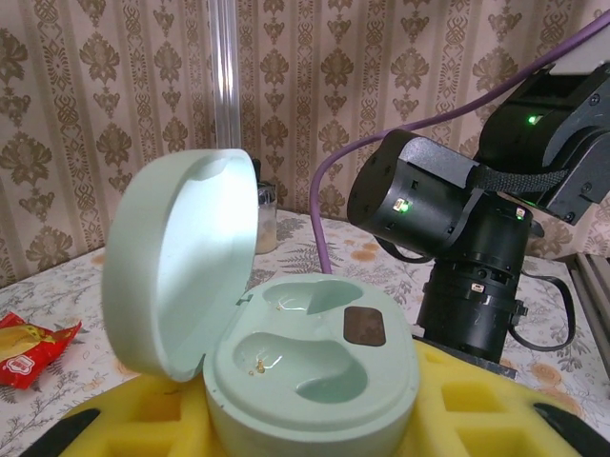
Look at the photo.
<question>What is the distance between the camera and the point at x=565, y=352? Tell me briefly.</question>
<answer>Looks like 15.8 inches.</answer>
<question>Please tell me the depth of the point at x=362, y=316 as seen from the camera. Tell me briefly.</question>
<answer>Around 3.1 inches.</answer>
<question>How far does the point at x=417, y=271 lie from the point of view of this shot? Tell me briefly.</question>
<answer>Approximately 22.3 inches.</answer>
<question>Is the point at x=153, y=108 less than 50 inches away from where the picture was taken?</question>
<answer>Yes.</answer>
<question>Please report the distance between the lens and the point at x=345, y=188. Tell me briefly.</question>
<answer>About 31.4 inches from the camera.</answer>
